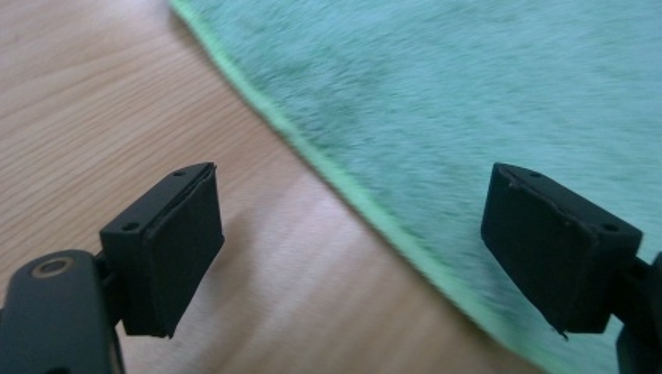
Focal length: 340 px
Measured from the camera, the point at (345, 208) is 11.5cm away.
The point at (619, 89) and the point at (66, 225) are 21.5cm apart.
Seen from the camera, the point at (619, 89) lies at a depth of 13.9cm.
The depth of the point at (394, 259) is 10.8cm.
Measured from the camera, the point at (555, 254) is 7.0cm away.
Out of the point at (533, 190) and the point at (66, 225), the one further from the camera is the point at (66, 225).
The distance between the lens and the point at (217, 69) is 13.9cm.
